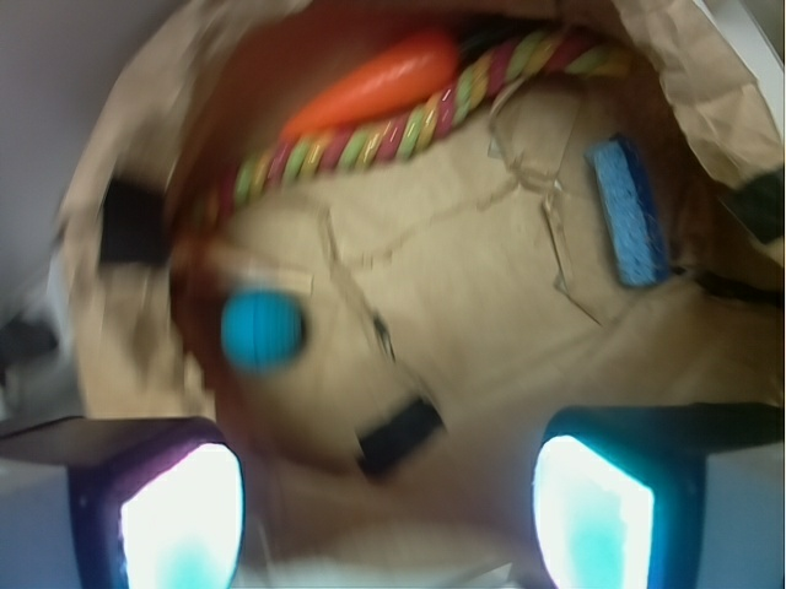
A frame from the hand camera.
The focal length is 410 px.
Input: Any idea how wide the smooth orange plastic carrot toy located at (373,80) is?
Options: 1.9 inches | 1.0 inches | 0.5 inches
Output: 1.0 inches
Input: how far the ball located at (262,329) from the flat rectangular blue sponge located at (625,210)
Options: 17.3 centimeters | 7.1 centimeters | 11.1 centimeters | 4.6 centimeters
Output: 17.3 centimeters
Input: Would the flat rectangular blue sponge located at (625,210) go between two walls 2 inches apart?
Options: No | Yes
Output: Yes
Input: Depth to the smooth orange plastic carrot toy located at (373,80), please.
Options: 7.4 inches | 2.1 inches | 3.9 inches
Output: 7.4 inches
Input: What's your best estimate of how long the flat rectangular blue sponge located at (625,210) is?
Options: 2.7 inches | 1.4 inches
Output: 2.7 inches
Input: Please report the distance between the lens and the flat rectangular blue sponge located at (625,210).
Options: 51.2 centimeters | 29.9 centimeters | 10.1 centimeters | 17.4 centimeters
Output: 17.4 centimeters
